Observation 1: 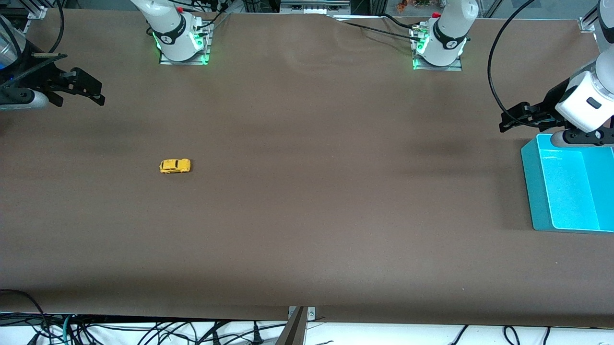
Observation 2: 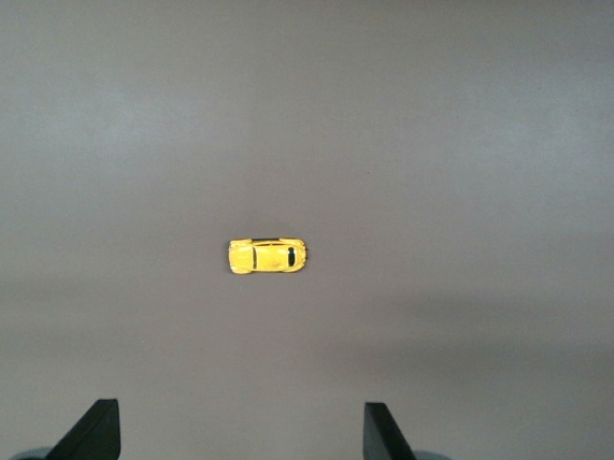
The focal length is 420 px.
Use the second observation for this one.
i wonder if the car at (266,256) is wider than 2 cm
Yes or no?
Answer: yes
